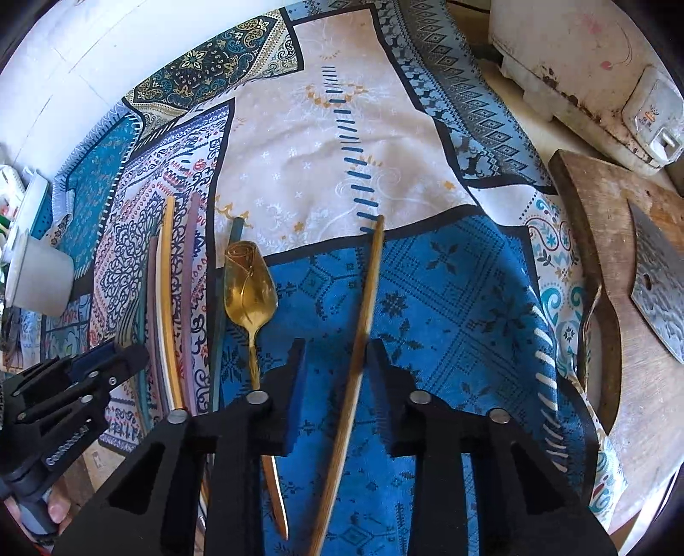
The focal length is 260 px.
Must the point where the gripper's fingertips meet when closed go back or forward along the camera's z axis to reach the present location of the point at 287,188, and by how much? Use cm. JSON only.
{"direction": "forward", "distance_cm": 3.1}

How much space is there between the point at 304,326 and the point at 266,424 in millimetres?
68

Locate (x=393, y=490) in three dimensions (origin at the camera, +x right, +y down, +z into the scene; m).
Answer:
(0.030, 0.106, 0.101)

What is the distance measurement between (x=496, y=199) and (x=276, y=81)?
23.2 centimetres

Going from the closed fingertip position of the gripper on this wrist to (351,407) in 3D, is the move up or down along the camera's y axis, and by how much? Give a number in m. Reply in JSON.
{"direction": "down", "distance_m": 0.023}

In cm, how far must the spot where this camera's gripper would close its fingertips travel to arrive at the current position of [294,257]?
5.8

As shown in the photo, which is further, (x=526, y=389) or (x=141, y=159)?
(x=141, y=159)

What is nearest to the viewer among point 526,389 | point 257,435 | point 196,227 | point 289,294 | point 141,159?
point 257,435

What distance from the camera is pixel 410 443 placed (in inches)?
2.53

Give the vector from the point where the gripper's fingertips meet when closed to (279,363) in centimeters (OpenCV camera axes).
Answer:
(-3.0, 0.6, 0.2)

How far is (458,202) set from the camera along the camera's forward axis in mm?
124

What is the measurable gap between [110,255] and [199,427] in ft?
0.751

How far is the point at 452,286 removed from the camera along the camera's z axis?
0.406 ft

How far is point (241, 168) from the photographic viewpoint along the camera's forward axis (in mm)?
173

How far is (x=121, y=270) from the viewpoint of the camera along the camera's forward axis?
179mm

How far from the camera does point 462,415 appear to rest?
71 millimetres

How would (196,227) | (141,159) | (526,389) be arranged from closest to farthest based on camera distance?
1. (526,389)
2. (196,227)
3. (141,159)

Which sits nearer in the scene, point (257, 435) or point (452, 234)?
point (257, 435)

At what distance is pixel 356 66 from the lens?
19.5 centimetres

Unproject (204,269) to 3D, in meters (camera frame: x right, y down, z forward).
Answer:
(-0.084, -0.008, 0.156)

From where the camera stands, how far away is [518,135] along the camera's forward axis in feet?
0.469

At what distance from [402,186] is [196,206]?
0.469ft

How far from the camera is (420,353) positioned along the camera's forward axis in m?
0.120

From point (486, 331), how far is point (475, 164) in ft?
0.334

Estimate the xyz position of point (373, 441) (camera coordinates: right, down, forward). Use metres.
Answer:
(0.019, 0.077, 0.112)

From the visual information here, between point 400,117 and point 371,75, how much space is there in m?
0.079
